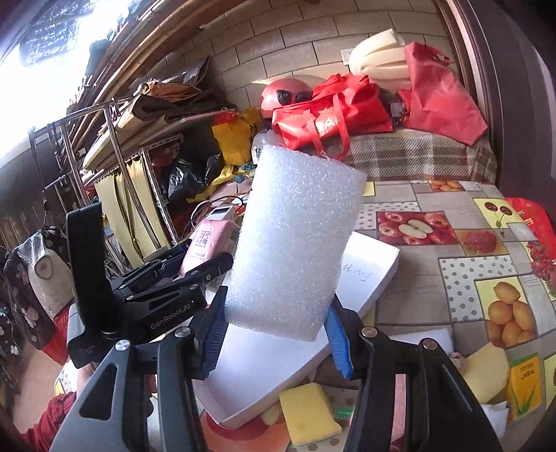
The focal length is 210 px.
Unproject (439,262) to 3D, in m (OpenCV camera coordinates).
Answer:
(0.253, 0.040, 0.259)

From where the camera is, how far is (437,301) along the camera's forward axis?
0.21 m

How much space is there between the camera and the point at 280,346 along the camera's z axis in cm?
22.9

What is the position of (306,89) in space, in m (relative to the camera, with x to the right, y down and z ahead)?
(0.126, -0.587, 0.711)

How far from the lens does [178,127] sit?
81.5cm

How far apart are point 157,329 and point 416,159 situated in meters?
0.74

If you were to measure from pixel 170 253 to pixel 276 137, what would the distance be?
0.67 meters

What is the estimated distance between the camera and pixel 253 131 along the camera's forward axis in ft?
2.93

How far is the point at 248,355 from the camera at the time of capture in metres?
0.23

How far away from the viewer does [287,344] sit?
0.23 meters

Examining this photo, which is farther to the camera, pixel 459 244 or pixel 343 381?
pixel 459 244

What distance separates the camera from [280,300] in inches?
3.61

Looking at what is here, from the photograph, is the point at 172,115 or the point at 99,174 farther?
the point at 99,174

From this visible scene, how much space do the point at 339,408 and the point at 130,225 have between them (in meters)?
1.63

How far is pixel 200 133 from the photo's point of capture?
43.13 inches

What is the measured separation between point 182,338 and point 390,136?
2.338ft

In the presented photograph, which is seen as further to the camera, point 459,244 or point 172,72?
point 172,72

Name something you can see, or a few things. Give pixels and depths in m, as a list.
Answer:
- yellow sponge [309, 413]: 0.134 m
- white foam block [295, 243]: 0.089 m
